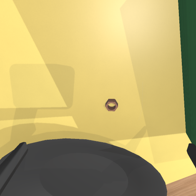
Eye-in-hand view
Question: teleop check: sideways distance from claw to the plate located at (82, 171)?
Answer: left 1.3 inches

Question: Robot, how far up or down in your own frame do you need to shift to line up with the plate located at (82, 171)?
Answer: down 3.4 inches

Question: How far must the end effector move forward until its tips are level with the plate located at (82, 171)?
Answer: 2.0 inches

Question: From the fingertips, how far forward (along the gripper axis) is the nut located at (110, 107)?
Answer: 1.8 inches

